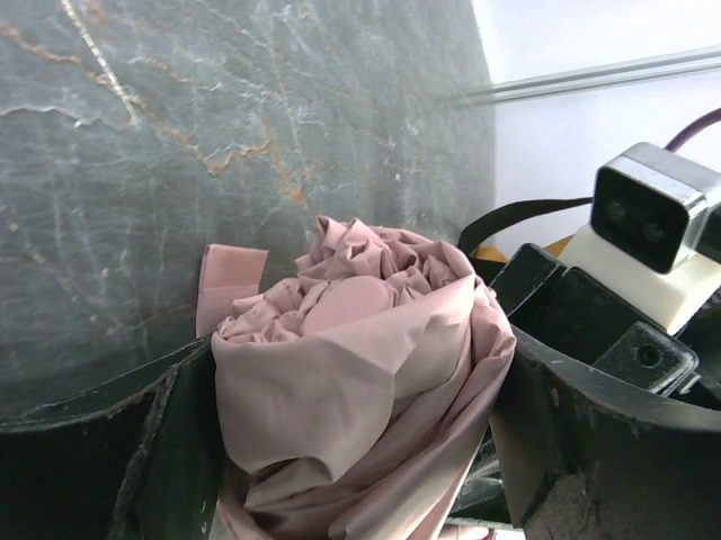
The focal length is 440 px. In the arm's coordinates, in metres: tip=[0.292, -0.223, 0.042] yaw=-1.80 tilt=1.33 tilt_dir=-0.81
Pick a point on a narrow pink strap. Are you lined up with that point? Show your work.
Narrow pink strap: pixel (231, 270)
Where the gripper would land if it went straight down: (259, 327)
Error right in the picture ≈ -0.017 m
Error up in the picture ≈ 0.021 m
Picture right, in the arm's axes = (cos(yaw), sin(yaw)) = (cos(-1.80), sin(-1.80)) = (-0.227, -0.974)
Picture up, in the arm's axes = (-sin(yaw), cos(yaw)) = (0.974, -0.227)
Move = error right × picture right + error up × picture up = -0.017 × (-0.227, -0.974) + 0.021 × (0.974, -0.227) = (0.024, 0.012) m
Goal = tip + move = (0.292, -0.223) + (0.024, 0.012) = (0.316, -0.211) m
Distance to move = √(0.024² + 0.012²) = 0.027 m
Lined up (within 0.02 m)? 0.027 ≥ 0.02, so no
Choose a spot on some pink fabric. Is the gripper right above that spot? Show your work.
Pink fabric: pixel (362, 371)
Where the gripper would land if it went straight down: (259, 327)
Error right in the picture ≈ -0.052 m, after correcting for the viewing angle (in raw pixels, the point is right of the landing spot)
Error up in the picture ≈ -0.006 m
Picture right, in the arm's axes = (cos(yaw), sin(yaw)) = (cos(-1.80), sin(-1.80)) = (-0.227, -0.974)
Picture up, in the arm's axes = (-sin(yaw), cos(yaw)) = (0.974, -0.227)
Move = error right × picture right + error up × picture up = -0.052 × (-0.227, -0.974) + (-0.006) × (0.974, -0.227) = (0.006, 0.052) m
Goal = tip + move = (0.292, -0.223) + (0.006, 0.052) = (0.298, -0.171) m
Distance to move = √(0.006² + 0.052²) = 0.052 m
Lined up (within 0.02 m)? 0.052 ≥ 0.02, so no
